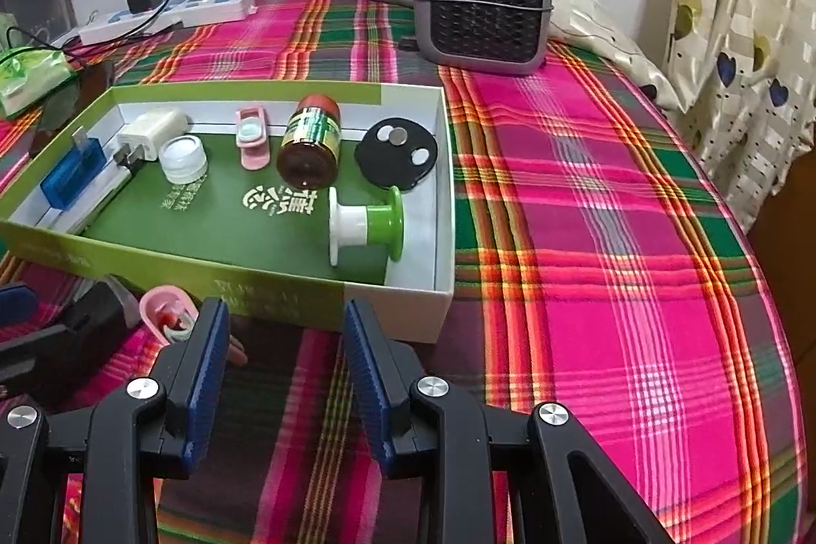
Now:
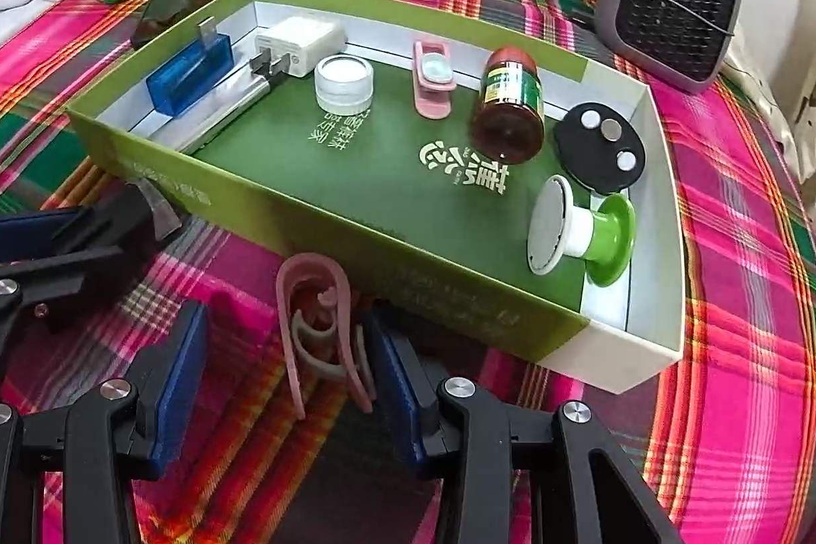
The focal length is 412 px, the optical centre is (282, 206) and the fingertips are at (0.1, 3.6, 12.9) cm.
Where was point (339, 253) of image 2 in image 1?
[185, 283]
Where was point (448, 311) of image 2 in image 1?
[269, 308]
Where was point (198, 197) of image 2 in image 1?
[84, 263]
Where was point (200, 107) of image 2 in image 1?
[82, 199]
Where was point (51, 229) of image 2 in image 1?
out of view
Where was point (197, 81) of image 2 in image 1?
[78, 179]
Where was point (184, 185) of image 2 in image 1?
[73, 257]
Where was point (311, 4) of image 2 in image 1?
[161, 98]
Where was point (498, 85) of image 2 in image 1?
[292, 131]
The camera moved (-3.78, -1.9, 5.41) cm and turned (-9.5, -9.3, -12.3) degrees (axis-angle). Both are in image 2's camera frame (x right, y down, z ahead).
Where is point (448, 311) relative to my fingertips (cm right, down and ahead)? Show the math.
Same point in image 1: (269, 308)
Lens distortion: too large to triangulate
Depth ≈ 11.1 cm
Right of the camera ≈ 4.9 cm
Down from the camera ≈ 3.1 cm
From the fingertips = (right, down, depth) − fingertips = (4.9, 3.1, 11.1) − (0.1, 3.6, 12.9) = (4.8, -0.5, -1.8) cm
If I closed now, would that point be between the fingertips? maybe
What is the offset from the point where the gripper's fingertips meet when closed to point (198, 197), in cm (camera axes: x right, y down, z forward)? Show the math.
Same point in image 1: (84, 263)
Lens distortion: too large to triangulate
Depth ≈ 14.3 cm
Right of the camera = (x − centre x) × depth ÷ focal length = (198 − 282) × 14.3 ÷ 412 = -2.9 cm
Down from the camera = (y − centre y) × depth ÷ focal length = (197 − 206) × 14.3 ÷ 412 = -0.3 cm
From the fingertips = (right, down, depth) − fingertips = (-2.9, -0.3, 14.3) − (0.1, 3.6, 12.9) = (-3.0, -3.9, 1.4) cm
If I closed now, would that point be between the fingertips? no
